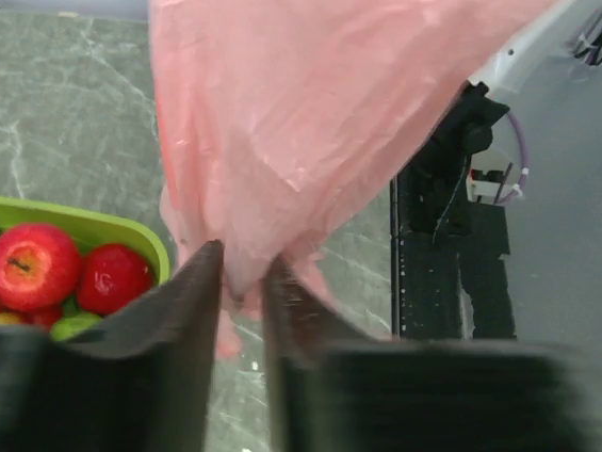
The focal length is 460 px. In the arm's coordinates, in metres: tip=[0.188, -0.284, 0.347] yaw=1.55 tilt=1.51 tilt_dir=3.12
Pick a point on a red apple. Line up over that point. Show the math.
Red apple: pixel (22, 265)
Going straight down, the gripper lands at: (257, 431)
Gap right in the image ≈ -0.197 m
Gap up in the image ≈ 0.105 m
Image right, in the arm's axes = (cos(yaw), sin(yaw)) = (cos(1.55), sin(1.55)) = (0.021, 1.000)
Image up, in the arm's axes = (-sin(yaw), cos(yaw)) = (-1.000, 0.021)
Move = gap right · image right + gap up · image up = -0.197 · (0.021, 1.000) + 0.105 · (-1.000, 0.021) = (-0.109, -0.195) m
Goal = tip + move = (0.188, -0.284) + (-0.109, -0.195) = (0.079, -0.479) m
Length of the move = √((-0.109)² + (-0.195)²) = 0.223 m
Lined up before the move (within 0.02 m)? 0.223 ≥ 0.02, so no
